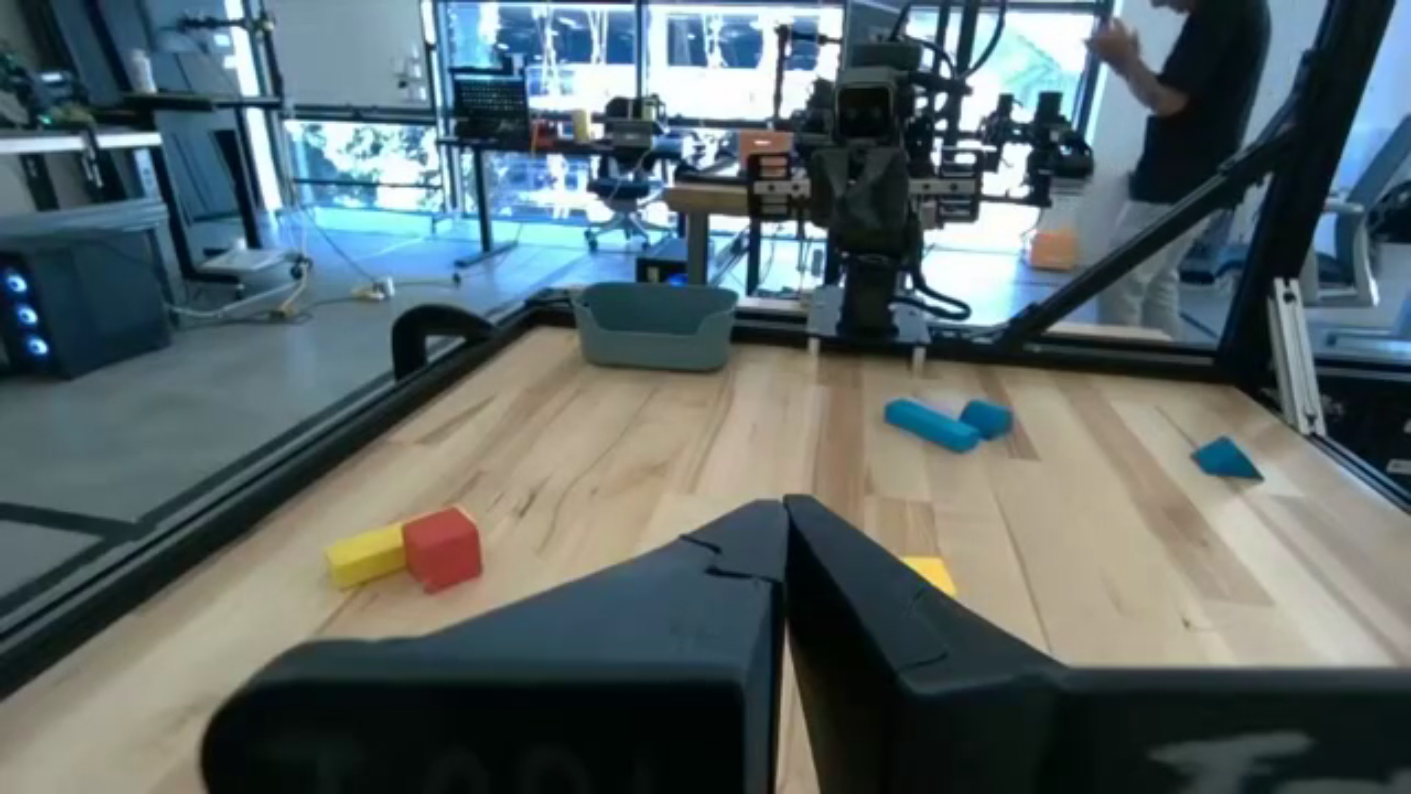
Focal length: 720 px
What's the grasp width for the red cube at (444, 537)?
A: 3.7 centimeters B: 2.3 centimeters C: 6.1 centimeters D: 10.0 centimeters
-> A
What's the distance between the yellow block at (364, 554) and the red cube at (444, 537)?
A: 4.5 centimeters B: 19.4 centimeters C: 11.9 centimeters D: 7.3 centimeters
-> A
